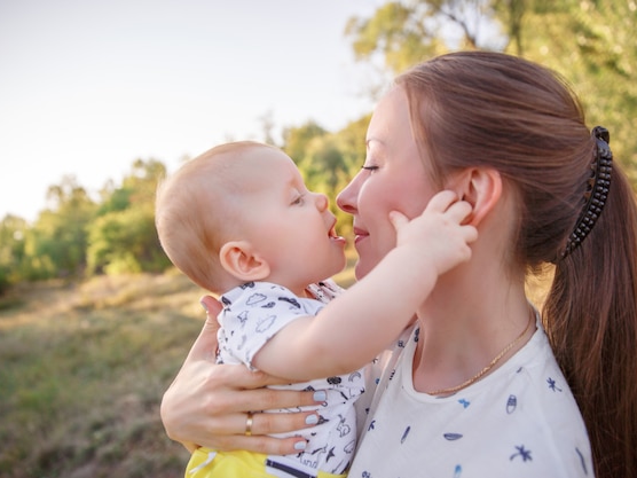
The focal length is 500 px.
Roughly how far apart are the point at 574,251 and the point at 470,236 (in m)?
0.45

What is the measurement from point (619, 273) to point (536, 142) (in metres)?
0.45

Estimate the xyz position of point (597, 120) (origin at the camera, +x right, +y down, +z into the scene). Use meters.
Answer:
(4.57, -1.93, 8.10)

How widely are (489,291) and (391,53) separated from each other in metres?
16.1

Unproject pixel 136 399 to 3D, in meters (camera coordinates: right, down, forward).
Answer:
(-2.34, 2.06, 6.46)

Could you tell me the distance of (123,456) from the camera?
5.15m

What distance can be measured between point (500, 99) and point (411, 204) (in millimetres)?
383

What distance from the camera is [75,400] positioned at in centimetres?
697

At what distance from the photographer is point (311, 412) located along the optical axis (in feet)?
4.86

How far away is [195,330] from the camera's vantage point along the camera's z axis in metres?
9.52

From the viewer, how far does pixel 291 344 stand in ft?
4.08

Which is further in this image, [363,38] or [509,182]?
[363,38]

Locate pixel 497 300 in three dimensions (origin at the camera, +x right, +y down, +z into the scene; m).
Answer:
(0.54, 0.19, 1.49)

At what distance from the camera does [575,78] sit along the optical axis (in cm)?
806

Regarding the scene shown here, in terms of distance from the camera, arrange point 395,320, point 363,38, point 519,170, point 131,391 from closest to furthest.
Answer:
point 395,320 → point 519,170 → point 131,391 → point 363,38

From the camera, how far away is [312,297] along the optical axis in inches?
70.5

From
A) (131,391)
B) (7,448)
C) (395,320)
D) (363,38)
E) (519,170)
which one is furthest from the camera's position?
(363,38)

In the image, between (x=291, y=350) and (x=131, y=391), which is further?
(x=131, y=391)

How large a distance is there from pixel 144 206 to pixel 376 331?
27.2 metres

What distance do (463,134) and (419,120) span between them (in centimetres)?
14

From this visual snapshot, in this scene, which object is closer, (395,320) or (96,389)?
(395,320)

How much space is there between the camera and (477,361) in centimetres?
147

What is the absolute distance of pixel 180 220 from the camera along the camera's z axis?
160cm
